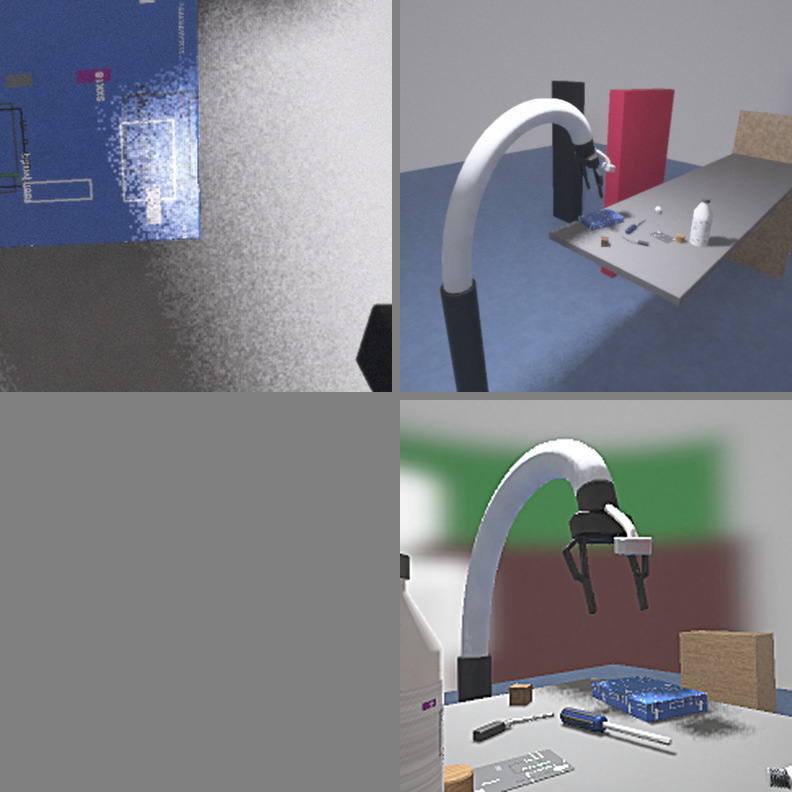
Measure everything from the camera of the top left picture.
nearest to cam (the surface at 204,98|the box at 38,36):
the box at 38,36
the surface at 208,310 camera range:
24.9cm
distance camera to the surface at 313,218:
24.3cm
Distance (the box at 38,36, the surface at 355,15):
10.9cm
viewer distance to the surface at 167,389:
25.7cm
